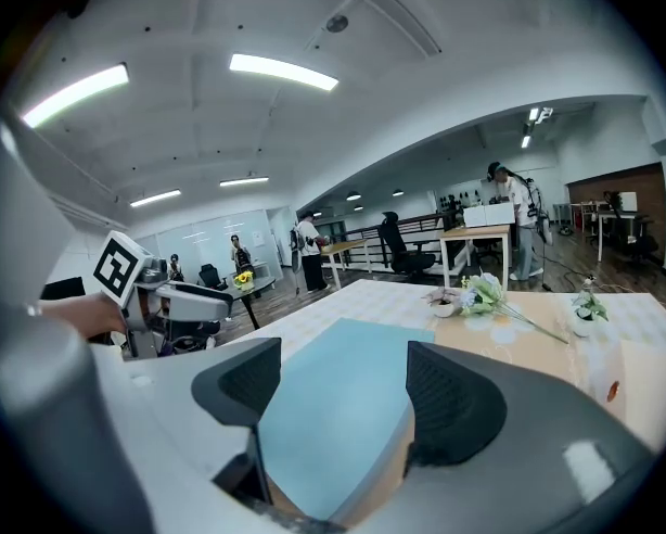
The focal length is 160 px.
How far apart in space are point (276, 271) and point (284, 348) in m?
5.242

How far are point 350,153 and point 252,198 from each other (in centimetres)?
344.1

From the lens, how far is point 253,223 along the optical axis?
191.77 inches

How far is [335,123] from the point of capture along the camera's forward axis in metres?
2.873

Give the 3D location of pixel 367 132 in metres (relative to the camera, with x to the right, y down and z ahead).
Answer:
(0.603, -2.455, 2.458)

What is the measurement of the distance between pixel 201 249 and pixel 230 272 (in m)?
1.118

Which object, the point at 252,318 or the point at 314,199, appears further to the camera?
the point at 314,199

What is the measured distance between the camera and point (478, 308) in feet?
1.038

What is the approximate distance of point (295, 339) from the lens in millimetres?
482

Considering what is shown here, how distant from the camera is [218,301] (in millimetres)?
188

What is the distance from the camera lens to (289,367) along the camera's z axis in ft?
0.937

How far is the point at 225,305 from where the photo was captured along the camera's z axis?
0.192m

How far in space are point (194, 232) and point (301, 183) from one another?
138.33 inches

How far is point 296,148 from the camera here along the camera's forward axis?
4.024 m

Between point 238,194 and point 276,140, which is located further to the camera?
point 238,194

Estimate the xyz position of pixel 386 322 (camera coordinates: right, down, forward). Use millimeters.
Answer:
(154, 162, 447)

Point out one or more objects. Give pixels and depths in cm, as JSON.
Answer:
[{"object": "blue board", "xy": [332, 409], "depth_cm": 18.3}]
